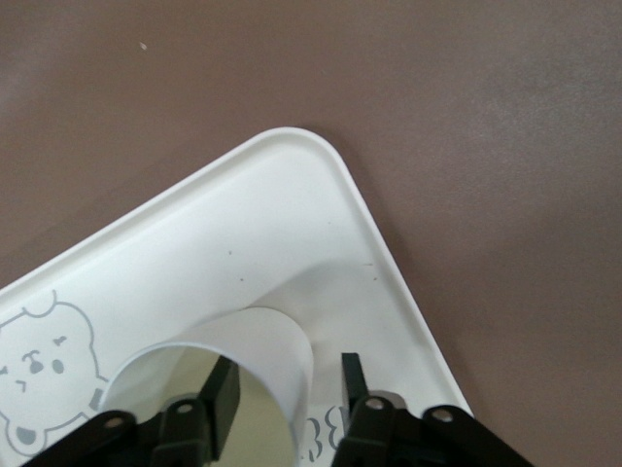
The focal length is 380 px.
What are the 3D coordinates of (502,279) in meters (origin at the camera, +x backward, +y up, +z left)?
(-0.189, -0.023, -0.096)

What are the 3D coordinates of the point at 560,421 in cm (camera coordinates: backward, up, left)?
(-18.9, -9.5, -12.6)

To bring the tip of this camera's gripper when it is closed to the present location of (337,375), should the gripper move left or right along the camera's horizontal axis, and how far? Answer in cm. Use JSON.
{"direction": "right", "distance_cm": 2.4}

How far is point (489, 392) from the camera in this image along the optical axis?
0.638ft

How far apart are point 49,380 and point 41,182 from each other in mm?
129

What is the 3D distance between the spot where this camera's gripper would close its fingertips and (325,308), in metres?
0.048

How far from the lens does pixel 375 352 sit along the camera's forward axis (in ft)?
0.659

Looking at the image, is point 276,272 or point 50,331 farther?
point 50,331

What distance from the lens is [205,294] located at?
0.712 ft

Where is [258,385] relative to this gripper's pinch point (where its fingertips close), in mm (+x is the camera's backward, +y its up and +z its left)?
(-38, -21, 19)

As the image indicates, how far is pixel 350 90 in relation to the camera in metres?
0.195

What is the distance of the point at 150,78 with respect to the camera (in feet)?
0.702

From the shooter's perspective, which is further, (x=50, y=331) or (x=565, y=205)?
(x=50, y=331)

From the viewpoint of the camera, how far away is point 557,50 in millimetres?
175

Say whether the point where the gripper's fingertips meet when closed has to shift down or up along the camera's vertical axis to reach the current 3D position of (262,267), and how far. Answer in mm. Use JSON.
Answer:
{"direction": "up", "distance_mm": 42}

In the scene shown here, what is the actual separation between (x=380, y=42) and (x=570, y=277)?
0.150 meters

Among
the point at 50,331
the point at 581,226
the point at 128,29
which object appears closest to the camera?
the point at 581,226

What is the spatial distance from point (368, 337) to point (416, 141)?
10.5cm

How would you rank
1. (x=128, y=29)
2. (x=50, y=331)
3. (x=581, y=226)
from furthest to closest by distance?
(x=50, y=331)
(x=128, y=29)
(x=581, y=226)

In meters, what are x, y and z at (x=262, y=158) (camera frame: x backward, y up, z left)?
(-0.203, 0.041, 0.027)

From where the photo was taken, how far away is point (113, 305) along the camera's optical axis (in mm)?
230

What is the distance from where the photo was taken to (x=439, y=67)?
7.30 inches

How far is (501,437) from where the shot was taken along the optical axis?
0.195m

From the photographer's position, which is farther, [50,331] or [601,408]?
[50,331]

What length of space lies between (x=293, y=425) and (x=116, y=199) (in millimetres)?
171

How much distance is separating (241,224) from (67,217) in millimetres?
116

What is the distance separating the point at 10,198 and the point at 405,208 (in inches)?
9.69
